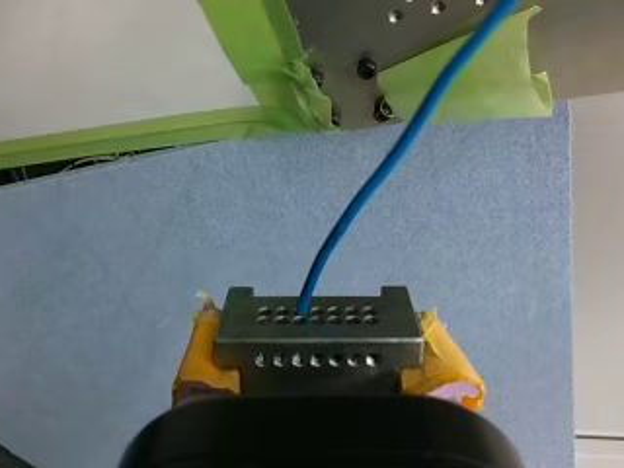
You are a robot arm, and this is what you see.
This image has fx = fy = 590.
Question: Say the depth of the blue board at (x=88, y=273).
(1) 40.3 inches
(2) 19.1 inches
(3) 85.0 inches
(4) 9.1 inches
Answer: 2

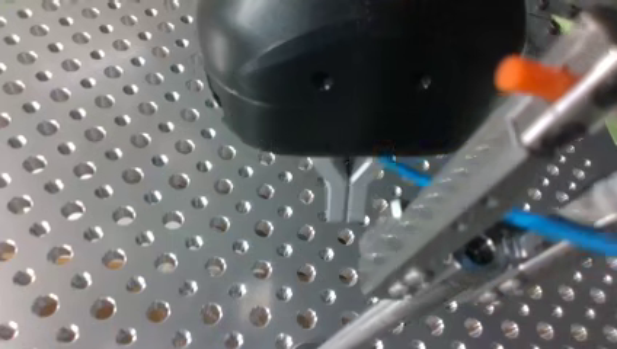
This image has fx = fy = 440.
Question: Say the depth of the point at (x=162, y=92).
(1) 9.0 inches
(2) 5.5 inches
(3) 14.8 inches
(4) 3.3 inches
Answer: 1

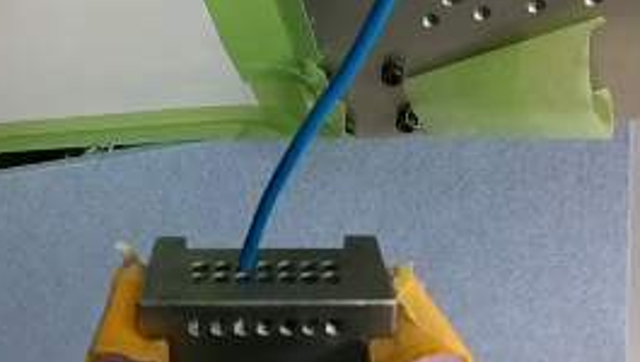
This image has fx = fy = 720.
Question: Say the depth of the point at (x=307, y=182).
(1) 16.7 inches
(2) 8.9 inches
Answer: 1

